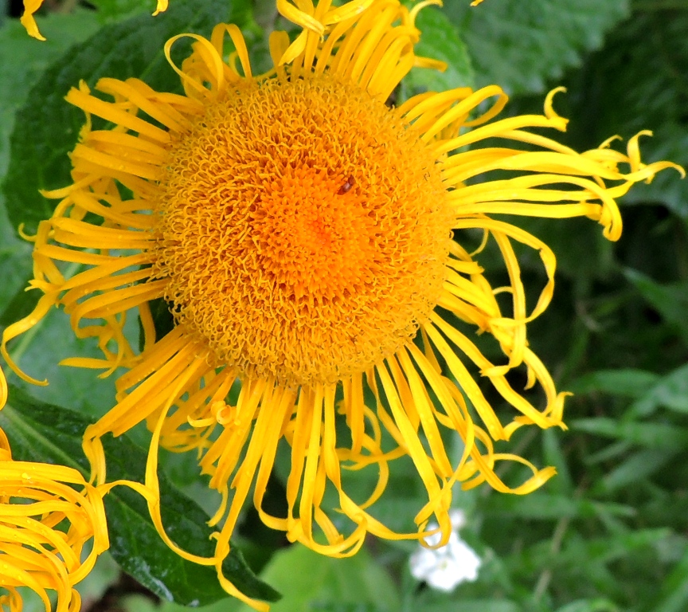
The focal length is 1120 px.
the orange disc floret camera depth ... 15cm
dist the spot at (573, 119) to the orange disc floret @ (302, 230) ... 12cm
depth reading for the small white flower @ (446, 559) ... 22cm
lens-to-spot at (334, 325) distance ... 15cm
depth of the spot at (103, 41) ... 16cm
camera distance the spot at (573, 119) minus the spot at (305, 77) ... 10cm
